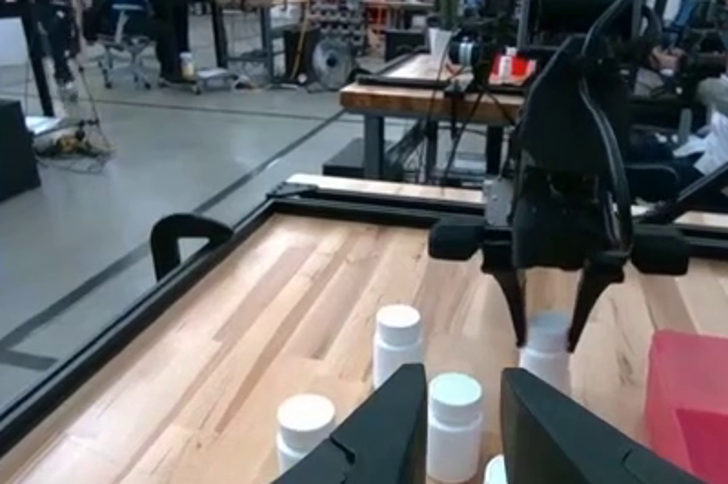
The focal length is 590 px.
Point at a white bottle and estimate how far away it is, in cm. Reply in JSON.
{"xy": [455, 390], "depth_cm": 39.3}
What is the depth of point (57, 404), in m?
0.468
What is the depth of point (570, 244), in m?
0.374
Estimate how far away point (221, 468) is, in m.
0.419
